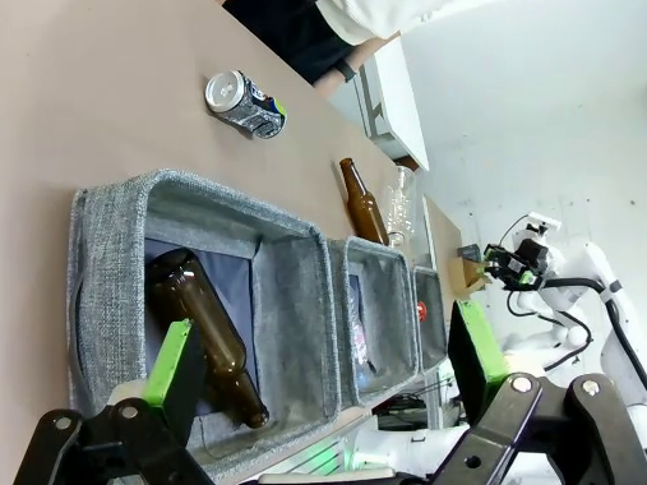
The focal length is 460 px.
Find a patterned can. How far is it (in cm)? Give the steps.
Position in the image: (235, 98)
Opposite edges: (230, 122), (258, 89)
Size in the image = √((258 - 230)² + (122 - 89)²) = 43 px
True size ≈ 5.1 cm
Distance from the camera = focal length × true size / size in the image = 460 × 5.1 / 43 = 54.6 cm
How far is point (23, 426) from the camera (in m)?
0.250
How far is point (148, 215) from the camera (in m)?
0.388
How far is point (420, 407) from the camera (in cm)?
199.8
